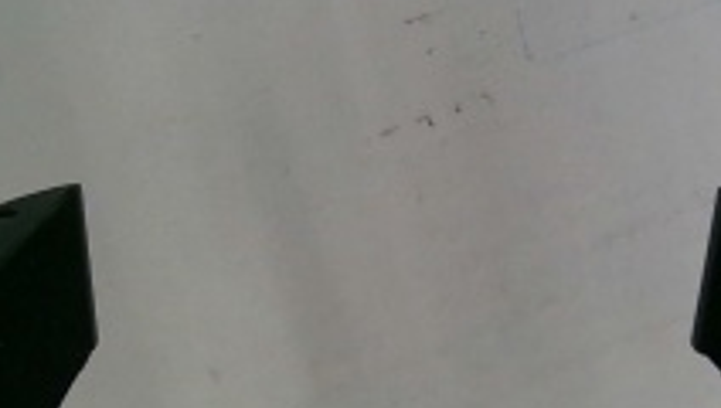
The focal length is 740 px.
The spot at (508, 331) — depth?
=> roughly 21.8 cm
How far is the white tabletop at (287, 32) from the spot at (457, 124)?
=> roughly 5.3 cm
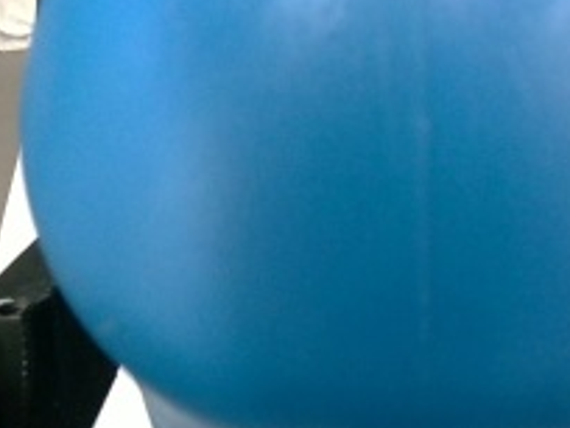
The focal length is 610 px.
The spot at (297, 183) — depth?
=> roughly 4.4 cm
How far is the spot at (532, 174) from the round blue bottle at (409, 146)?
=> roughly 0.9 cm
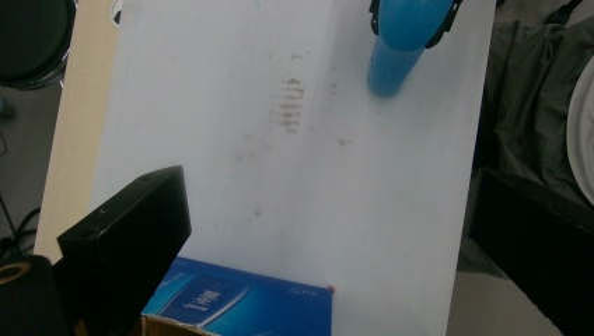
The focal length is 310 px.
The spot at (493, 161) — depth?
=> roughly 51.4 cm
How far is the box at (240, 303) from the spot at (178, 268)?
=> roughly 10.5 cm
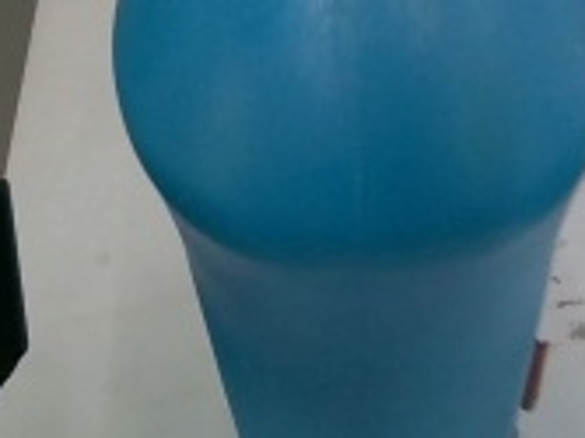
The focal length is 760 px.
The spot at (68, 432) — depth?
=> roughly 22.3 cm
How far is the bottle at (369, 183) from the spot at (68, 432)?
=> roughly 18.5 cm
